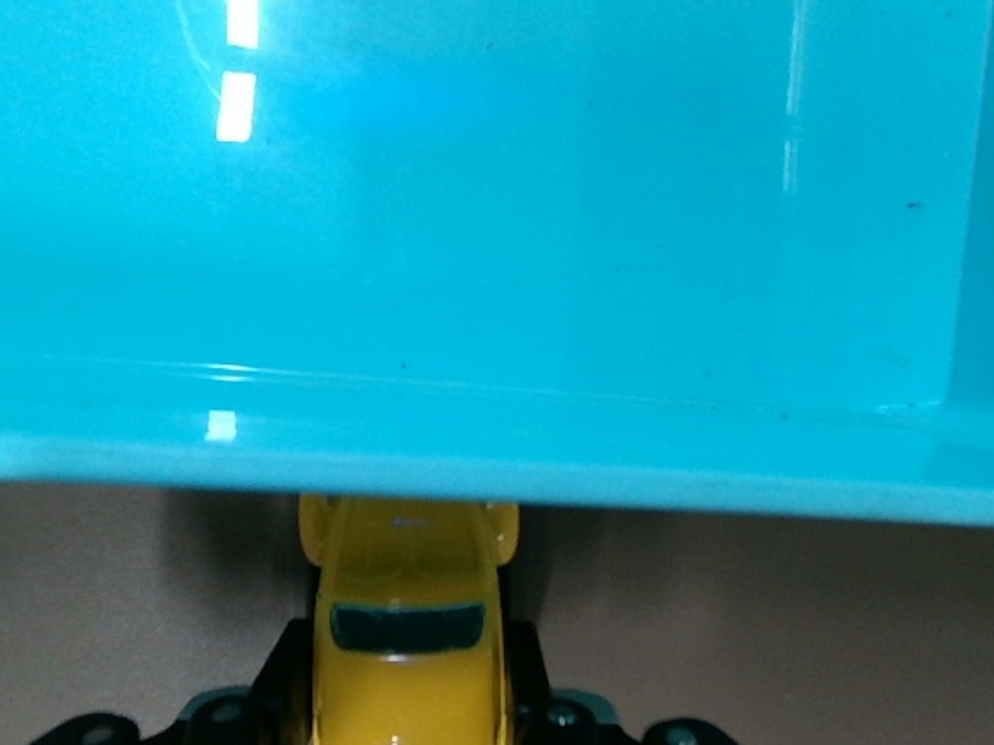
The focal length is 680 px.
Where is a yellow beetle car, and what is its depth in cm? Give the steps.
Position in the image: (410, 681)
Edge pixels: (314, 662), (504, 662)
Size in pixels = 504 − 314 = 190 px
Actual size ≈ 3.8 cm
Distance = focal length × actual size ÷ size in pixels = 680 × 3.8 ÷ 190 = 13.6 cm
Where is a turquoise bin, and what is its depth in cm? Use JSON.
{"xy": [607, 248], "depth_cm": 16.9}
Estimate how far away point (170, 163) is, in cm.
15.5
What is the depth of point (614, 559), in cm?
17.4
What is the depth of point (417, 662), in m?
0.13
